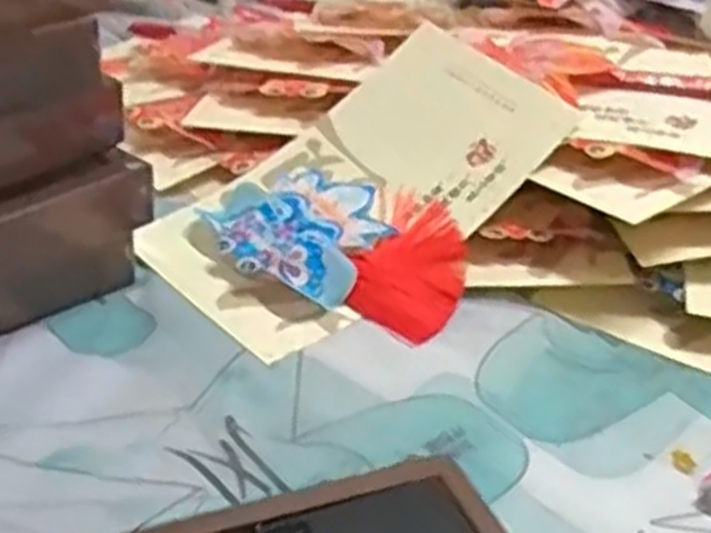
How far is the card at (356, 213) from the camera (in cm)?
71.9
